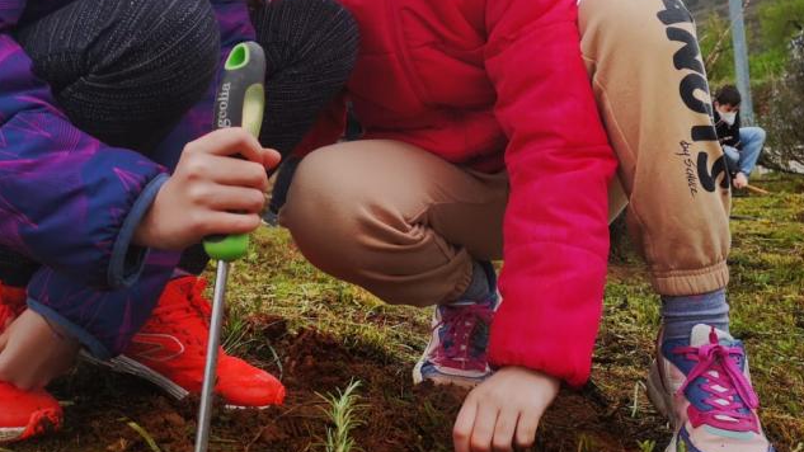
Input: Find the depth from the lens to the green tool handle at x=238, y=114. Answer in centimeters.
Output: 68.1 cm
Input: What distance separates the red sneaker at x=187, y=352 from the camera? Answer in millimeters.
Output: 866 mm
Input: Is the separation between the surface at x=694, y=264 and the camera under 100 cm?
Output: yes
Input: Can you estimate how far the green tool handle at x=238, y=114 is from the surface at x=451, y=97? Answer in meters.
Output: 0.327 m
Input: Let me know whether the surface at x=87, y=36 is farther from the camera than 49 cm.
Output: yes
